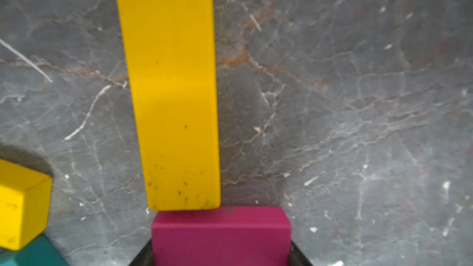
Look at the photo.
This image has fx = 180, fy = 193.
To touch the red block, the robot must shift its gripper 0.000m left, 0.018m up and 0.012m back.
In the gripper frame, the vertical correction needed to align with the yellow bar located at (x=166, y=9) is 0.096m up.
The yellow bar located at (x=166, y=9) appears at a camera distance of 0.055m.
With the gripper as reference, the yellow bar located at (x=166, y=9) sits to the left.
